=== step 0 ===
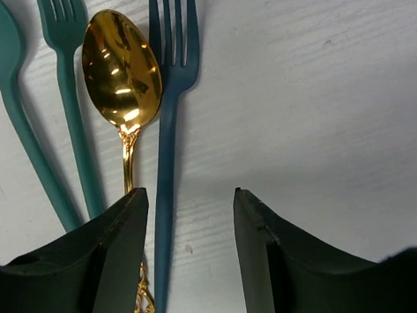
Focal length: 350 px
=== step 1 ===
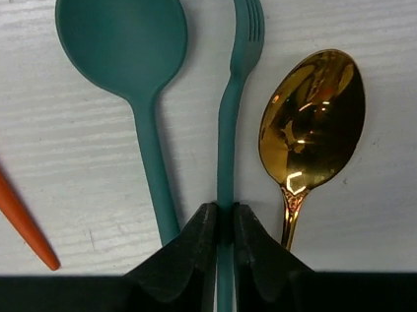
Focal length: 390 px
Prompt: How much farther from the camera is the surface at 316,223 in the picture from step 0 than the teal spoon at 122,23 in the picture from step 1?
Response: 44 millimetres

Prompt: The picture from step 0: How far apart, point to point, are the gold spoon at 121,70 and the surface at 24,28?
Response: 59 millimetres

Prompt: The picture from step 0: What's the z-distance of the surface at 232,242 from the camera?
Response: 173 millimetres

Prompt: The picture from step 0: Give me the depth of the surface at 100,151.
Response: 166 millimetres

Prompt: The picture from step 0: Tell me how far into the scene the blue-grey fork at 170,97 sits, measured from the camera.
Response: 151 millimetres

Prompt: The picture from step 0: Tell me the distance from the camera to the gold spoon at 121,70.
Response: 135 millimetres

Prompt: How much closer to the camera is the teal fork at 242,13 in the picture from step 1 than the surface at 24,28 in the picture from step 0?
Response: 26 millimetres

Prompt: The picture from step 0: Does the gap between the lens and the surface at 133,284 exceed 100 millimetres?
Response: yep

